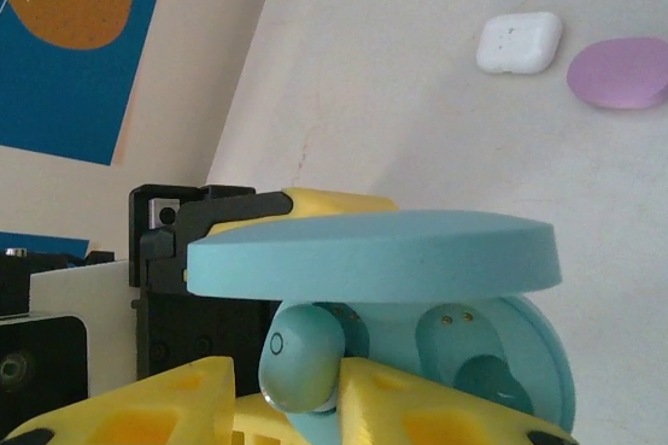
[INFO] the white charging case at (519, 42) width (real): 0.056 m
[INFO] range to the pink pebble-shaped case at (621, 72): 0.290 m
